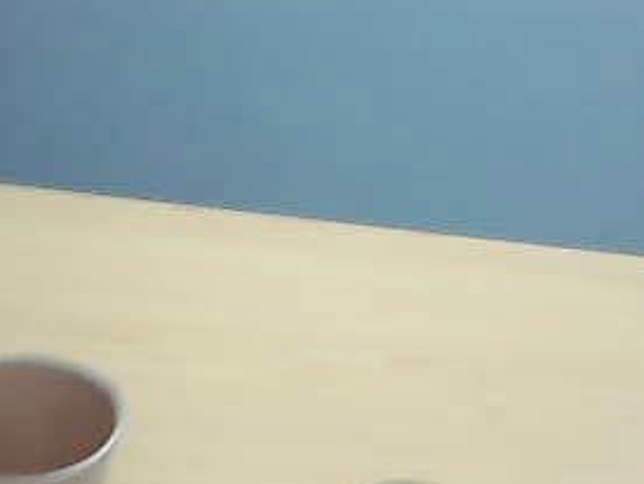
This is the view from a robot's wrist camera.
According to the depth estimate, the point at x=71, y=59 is 66 inches from the camera.
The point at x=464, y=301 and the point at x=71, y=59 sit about 44 inches from each other.
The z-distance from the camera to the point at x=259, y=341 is 25 inches.
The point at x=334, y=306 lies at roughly 27 inches from the camera.
